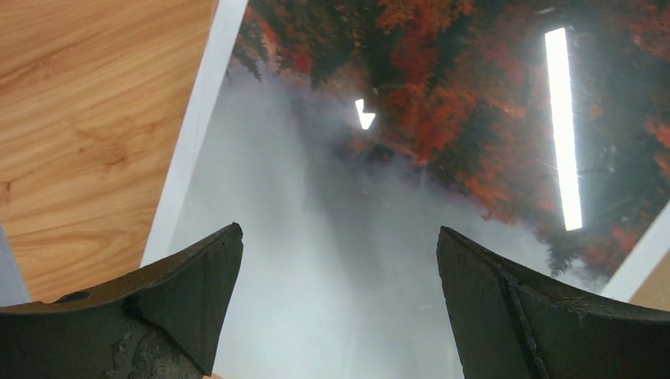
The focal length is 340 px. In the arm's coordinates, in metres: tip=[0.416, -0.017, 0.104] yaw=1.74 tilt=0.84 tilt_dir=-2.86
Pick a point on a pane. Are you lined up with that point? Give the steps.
Pane: pixel (340, 181)
Spot straight below the gripper: (351, 214)
Offset right in the image ≈ -0.007 m
Offset up in the image ≈ 0.020 m
Image right, in the arm's axes = (cos(yaw), sin(yaw)) = (cos(1.74), sin(1.74)) = (-0.168, 0.986)
Image up, in the arm's axes = (-sin(yaw), cos(yaw)) = (-0.986, -0.168)
Move = offset right * image right + offset up * image up = -0.007 * (-0.168, 0.986) + 0.020 * (-0.986, -0.168) = (-0.019, -0.010) m
Target = tip + move = (0.416, -0.017) + (-0.019, -0.010) = (0.397, -0.027) m
Length of the move = sqrt((-0.019)^2 + (-0.010)^2) = 0.021 m
Lined up (within 0.02 m)? 0.021 >= 0.02, so no
